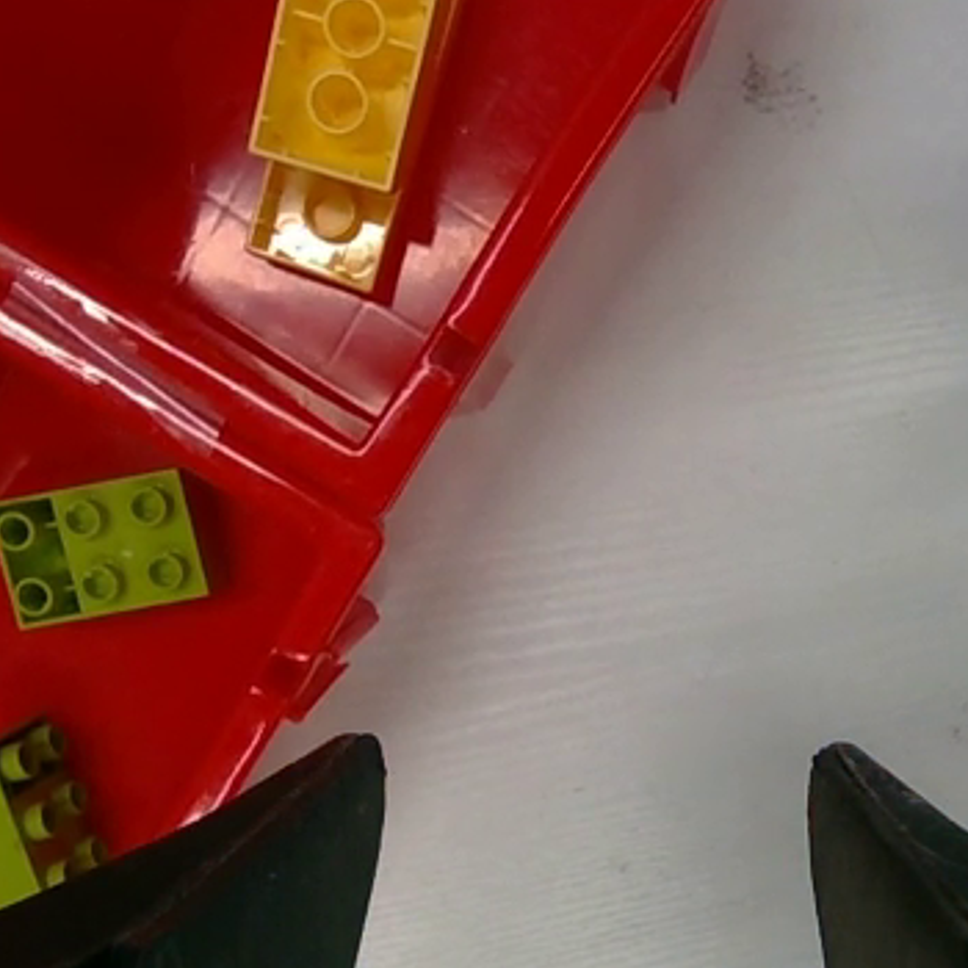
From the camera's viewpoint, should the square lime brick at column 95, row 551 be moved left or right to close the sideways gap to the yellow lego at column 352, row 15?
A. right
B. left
A.
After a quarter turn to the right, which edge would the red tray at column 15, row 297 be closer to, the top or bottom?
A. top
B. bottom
A.
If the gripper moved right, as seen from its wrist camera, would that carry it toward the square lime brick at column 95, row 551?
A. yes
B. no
B.
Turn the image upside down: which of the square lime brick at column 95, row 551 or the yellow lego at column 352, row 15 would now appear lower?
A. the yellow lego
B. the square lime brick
A.
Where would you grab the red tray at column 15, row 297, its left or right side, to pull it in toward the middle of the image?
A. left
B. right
B.
